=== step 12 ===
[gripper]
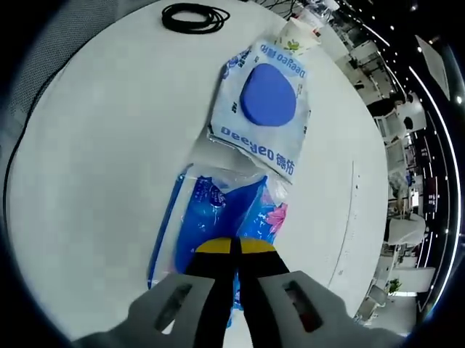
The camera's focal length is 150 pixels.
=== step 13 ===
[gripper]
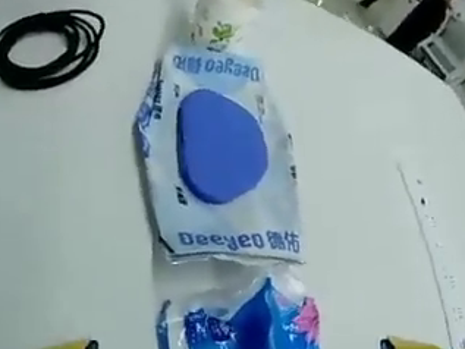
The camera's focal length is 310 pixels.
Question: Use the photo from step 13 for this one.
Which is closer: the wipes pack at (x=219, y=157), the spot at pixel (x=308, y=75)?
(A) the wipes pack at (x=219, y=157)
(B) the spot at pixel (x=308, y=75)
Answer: (A)

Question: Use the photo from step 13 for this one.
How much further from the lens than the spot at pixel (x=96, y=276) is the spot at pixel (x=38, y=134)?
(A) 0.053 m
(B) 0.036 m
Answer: (B)

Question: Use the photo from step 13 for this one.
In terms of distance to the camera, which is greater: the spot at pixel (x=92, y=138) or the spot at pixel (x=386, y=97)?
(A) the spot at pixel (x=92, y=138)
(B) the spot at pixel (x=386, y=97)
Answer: (B)

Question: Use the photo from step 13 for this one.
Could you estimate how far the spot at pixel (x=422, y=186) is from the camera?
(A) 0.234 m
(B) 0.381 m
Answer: (B)

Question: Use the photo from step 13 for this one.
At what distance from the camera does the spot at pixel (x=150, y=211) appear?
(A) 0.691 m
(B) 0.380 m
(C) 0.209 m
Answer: (C)

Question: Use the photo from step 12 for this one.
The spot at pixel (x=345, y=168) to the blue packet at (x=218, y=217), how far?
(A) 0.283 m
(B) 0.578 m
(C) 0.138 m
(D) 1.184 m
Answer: (A)

